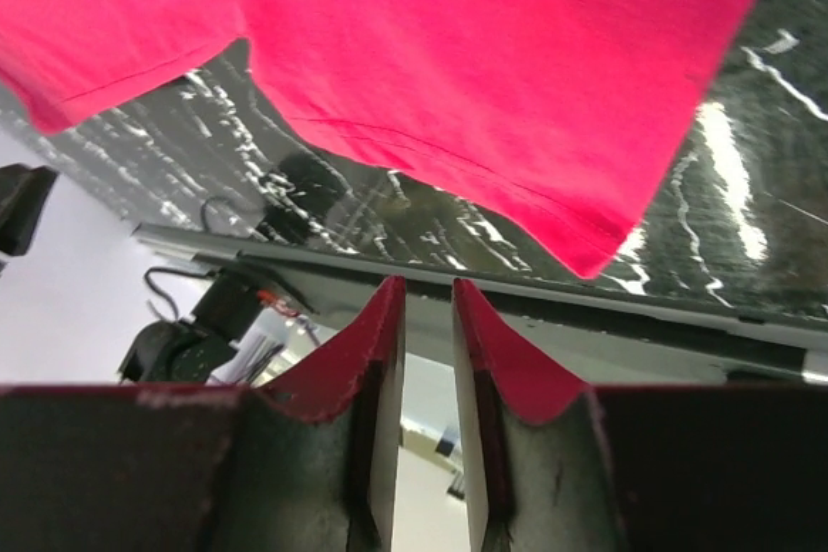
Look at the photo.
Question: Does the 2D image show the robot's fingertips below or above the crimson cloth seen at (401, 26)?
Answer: In the 2D image, the robot's fingertips are below the crimson cloth seen at (401, 26).

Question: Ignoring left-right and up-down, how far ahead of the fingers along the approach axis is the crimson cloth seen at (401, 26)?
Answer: It's 0.074 m.

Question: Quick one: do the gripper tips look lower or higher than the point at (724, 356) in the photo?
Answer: The gripper tips are higher in the photo.

